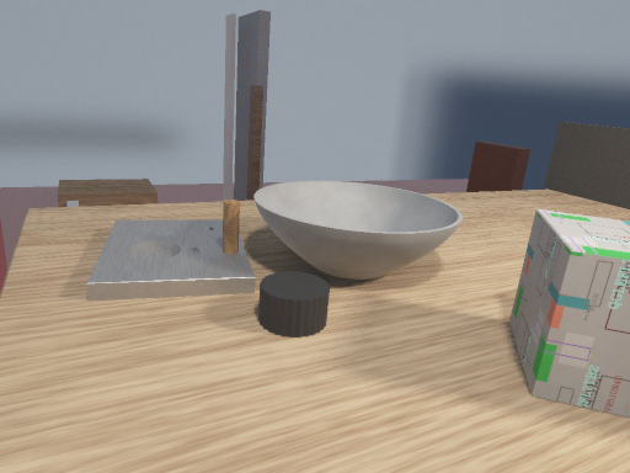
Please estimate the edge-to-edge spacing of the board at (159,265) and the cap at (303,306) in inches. 1.0 inches
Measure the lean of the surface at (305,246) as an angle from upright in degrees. 42°
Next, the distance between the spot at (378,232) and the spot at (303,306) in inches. 3.2 inches
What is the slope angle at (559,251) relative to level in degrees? 90°
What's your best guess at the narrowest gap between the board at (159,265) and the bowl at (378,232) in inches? 0.5 inches
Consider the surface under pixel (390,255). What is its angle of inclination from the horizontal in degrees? 50°
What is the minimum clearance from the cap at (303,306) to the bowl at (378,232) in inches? 1.0 inches
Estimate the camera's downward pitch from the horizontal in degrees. 18°
